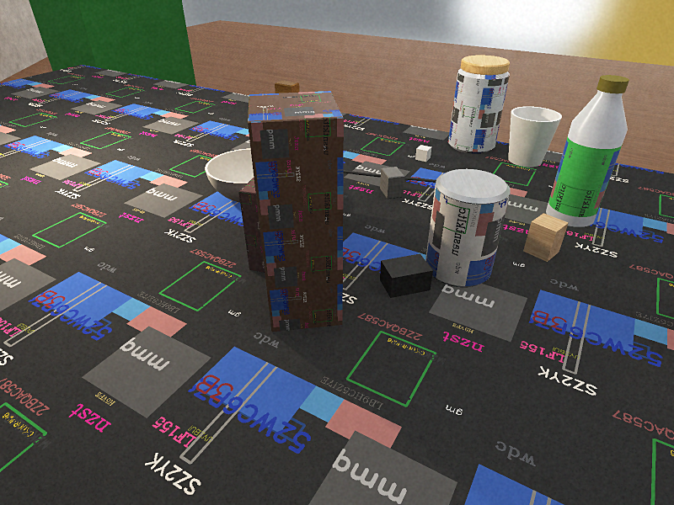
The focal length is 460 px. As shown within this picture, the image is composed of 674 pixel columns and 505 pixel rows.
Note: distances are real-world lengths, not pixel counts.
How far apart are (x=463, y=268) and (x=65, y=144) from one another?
76.1 centimetres

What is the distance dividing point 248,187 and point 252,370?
187mm

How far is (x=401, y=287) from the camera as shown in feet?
1.598

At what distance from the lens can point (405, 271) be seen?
485 mm

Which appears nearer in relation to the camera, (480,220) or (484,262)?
(480,220)

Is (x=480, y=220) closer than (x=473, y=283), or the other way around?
(x=480, y=220)

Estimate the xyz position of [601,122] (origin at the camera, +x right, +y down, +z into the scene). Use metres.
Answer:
(0.306, -0.151, 0.537)

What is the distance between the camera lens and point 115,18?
1753 millimetres

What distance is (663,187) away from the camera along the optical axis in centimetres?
70.2

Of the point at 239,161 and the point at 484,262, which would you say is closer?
the point at 484,262

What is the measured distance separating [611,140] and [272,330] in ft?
1.459

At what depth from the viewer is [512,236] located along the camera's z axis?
59.1 cm

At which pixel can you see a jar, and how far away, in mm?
[478, 103], 756 mm

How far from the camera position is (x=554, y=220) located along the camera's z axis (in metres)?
0.540

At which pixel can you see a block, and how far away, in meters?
(545, 236), 0.533 meters

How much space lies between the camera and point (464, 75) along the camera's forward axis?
2.460 feet

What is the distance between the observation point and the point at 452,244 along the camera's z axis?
1.561 ft

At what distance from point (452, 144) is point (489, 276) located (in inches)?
14.95

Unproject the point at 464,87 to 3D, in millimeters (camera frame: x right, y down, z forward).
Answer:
(208, -270, 756)
